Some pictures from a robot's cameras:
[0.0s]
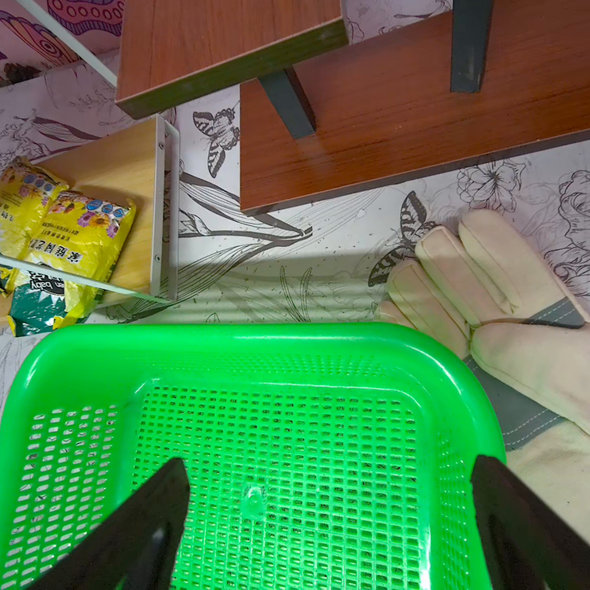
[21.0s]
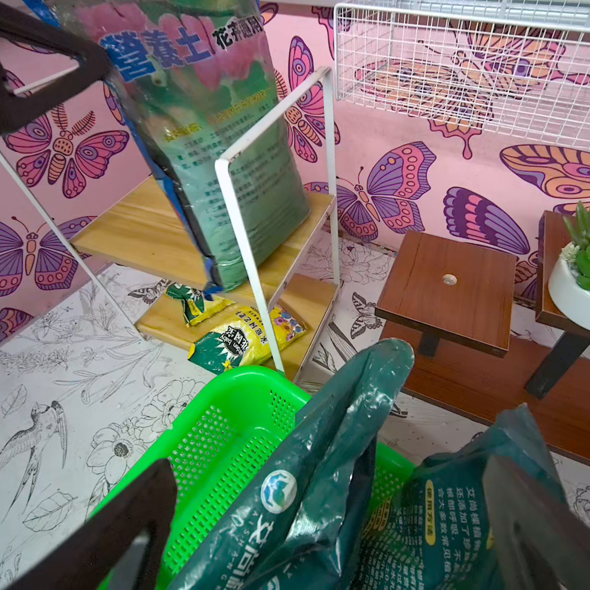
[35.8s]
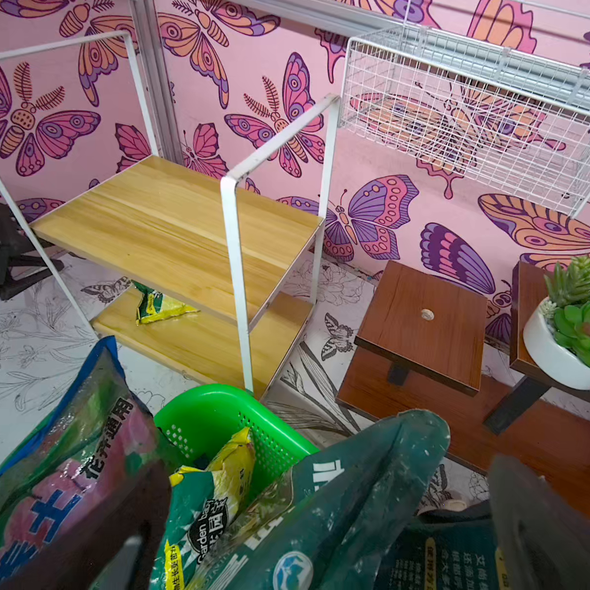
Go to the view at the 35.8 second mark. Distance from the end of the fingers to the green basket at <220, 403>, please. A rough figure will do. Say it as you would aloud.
three hundred forty-one millimetres
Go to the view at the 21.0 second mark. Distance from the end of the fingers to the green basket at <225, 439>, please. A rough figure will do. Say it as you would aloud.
four hundred one millimetres
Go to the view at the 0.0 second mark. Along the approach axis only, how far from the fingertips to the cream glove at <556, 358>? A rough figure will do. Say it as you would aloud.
one hundred twenty-six millimetres
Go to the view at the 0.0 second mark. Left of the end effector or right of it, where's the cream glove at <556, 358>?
right
